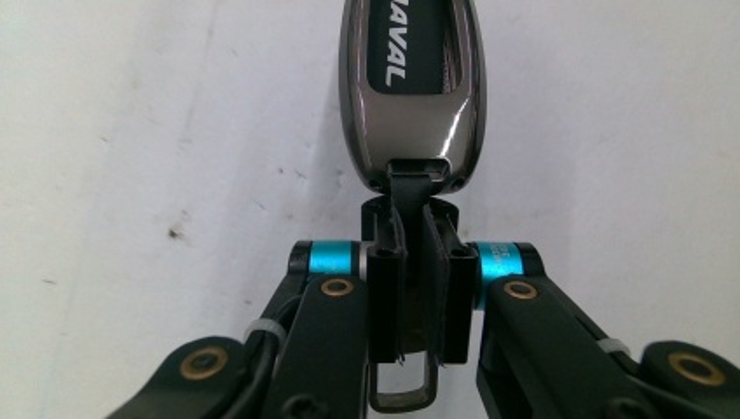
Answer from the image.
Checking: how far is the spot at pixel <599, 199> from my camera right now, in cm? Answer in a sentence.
The camera sees the spot at pixel <599, 199> at a depth of 14.9 cm.
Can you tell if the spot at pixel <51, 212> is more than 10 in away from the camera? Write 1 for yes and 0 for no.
0
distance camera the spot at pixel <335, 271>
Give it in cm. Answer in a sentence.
The spot at pixel <335, 271> has a depth from the camera of 7.6 cm.
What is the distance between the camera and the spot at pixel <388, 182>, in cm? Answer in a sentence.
The depth of the spot at pixel <388, 182> is 9.3 cm.
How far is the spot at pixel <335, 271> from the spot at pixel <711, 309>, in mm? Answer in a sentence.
The vector from the spot at pixel <335, 271> to the spot at pixel <711, 309> has a length of 149 mm.
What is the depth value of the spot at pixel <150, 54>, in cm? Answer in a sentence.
In camera coordinates, the spot at pixel <150, 54> has a depth of 18.0 cm.
